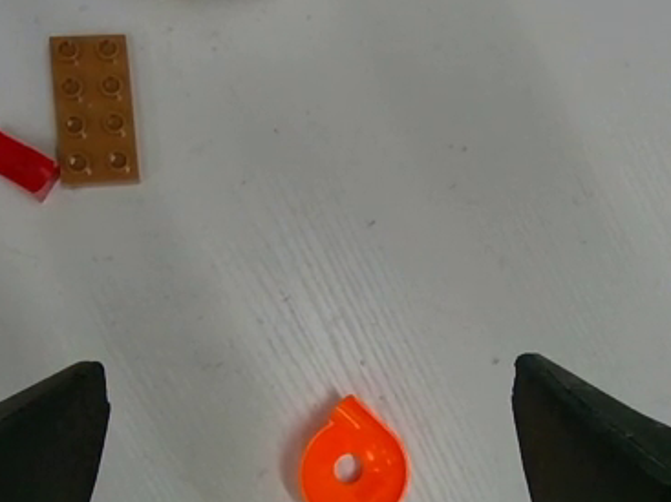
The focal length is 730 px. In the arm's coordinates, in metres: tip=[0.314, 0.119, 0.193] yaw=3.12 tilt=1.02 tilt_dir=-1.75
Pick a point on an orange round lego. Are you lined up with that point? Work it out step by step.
Orange round lego: at (353, 473)
Going straight down, the gripper lands at: (229, 375)
Gap right in the picture ≈ 0.053 m
Gap up in the picture ≈ -0.043 m
Picture right, in the arm's axes = (cos(yaw), sin(yaw)) = (cos(3.12), sin(3.12)) = (-1.000, 0.022)
Picture up, in the arm's axes = (-sin(yaw), cos(yaw)) = (-0.022, -1.000)
Move = gap right × picture right + gap up × picture up = 0.053 × (-1.000, 0.022) + (-0.043) × (-0.022, -1.000) = (-0.052, 0.044) m
Goal = tip + move = (0.314, 0.119) + (-0.052, 0.044) = (0.262, 0.163) m
Distance to move = √((-0.052)² + 0.044²) = 0.068 m
Lined up (within 0.02 m)? 0.068 ≥ 0.02, so no
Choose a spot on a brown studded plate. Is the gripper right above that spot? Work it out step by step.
Brown studded plate: at (88, 66)
Going straight down, the gripper lands at: (229, 375)
Gap right in the picture ≈ -0.061 m
Gap up in the picture ≈ 0.130 m
Picture right, in the arm's axes = (cos(yaw), sin(yaw)) = (cos(3.12), sin(3.12)) = (-1.000, 0.022)
Picture up, in the arm's axes = (-sin(yaw), cos(yaw)) = (-0.022, -1.000)
Move = gap right × picture right + gap up × picture up = -0.061 × (-1.000, 0.022) + 0.130 × (-0.022, -1.000) = (0.058, -0.131) m
Goal = tip + move = (0.314, 0.119) + (0.058, -0.131) = (0.372, -0.012) m
Distance to move = √(0.058² + (-0.131)²) = 0.143 m
Lined up (within 0.02 m)? 0.143 ≥ 0.02, so no
